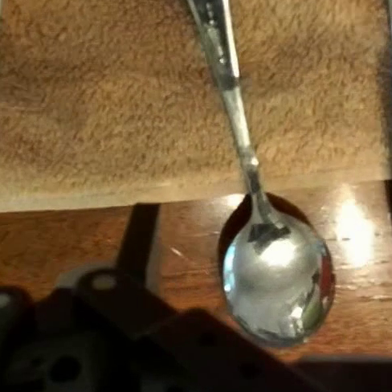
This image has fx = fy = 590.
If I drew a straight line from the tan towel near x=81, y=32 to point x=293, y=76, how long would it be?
~78 mm

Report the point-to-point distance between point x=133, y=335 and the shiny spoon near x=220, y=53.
~133 mm

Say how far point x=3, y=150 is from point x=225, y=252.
~93 mm

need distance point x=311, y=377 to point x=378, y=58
~154 mm

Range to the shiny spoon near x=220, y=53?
~206 mm

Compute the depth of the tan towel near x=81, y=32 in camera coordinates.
~206 mm

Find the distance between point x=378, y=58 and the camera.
~213 mm

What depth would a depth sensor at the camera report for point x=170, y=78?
~210 mm

